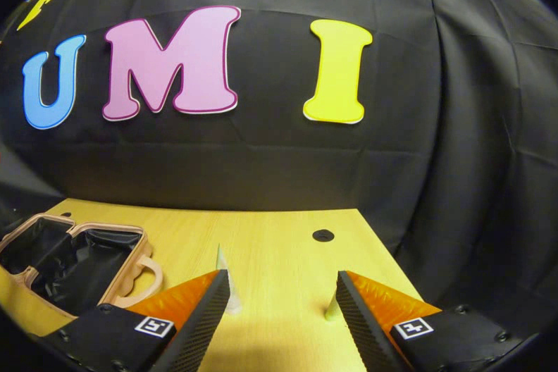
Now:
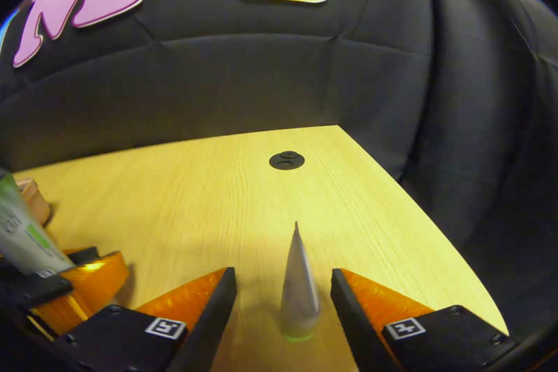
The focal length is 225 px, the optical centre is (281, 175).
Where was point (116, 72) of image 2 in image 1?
[208, 157]
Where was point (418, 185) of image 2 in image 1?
[412, 250]
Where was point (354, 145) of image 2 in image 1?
[366, 226]
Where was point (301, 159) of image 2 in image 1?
[332, 235]
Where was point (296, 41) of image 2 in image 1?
[337, 153]
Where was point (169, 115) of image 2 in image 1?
[243, 193]
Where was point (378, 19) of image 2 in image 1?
[395, 131]
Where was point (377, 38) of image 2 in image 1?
[392, 146]
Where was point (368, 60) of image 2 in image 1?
[383, 163]
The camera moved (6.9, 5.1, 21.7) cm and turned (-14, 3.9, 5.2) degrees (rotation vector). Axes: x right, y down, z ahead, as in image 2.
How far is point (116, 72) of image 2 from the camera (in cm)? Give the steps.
Match in image 1: (208, 157)
Lens distortion: too large to triangulate
Depth ≈ 27.9 cm
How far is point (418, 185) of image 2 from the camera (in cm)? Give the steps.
Match in image 1: (412, 250)
Lens distortion: too large to triangulate
Depth ≈ 52.7 cm
